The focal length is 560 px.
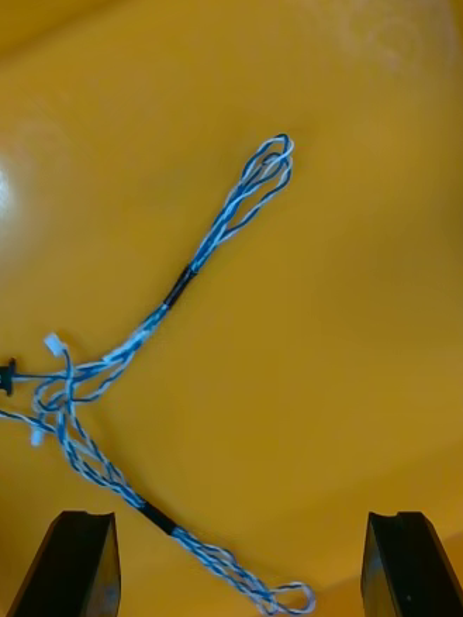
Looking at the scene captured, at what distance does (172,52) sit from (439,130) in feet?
0.339

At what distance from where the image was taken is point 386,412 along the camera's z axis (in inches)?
9.51

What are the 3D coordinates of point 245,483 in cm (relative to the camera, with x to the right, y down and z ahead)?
(0.6, 7.6, 25.1)

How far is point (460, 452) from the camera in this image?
249 mm

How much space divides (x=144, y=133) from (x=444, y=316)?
140mm

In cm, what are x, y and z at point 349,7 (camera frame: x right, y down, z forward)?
(4.2, -10.7, 18.7)

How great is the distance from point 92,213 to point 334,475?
0.153 metres

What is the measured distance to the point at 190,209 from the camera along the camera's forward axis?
21.0 cm

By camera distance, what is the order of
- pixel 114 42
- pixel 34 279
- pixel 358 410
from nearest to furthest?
1. pixel 114 42
2. pixel 34 279
3. pixel 358 410

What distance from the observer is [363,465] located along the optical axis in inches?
9.84

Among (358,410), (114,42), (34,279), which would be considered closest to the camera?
(114,42)

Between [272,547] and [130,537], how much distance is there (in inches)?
2.54

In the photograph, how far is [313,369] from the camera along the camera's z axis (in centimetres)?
23.4

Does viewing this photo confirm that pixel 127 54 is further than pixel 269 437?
No

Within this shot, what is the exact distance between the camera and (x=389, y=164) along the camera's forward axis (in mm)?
206

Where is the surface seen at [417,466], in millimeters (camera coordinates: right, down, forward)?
(83, 70, 251)

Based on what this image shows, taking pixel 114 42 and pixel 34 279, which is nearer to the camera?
pixel 114 42

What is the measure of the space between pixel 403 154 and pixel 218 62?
0.077 metres

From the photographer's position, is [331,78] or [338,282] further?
[338,282]

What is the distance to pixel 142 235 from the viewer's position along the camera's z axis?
21.2 cm

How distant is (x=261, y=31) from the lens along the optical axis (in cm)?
18.9

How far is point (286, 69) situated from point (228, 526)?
196 mm

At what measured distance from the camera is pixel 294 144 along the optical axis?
20.3cm
